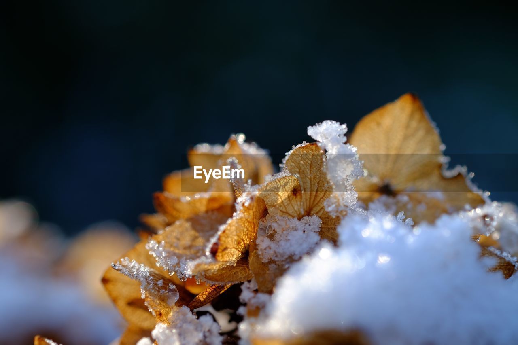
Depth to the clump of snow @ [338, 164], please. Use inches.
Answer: 4 in
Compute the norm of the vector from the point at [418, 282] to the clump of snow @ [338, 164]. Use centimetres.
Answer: 2 cm
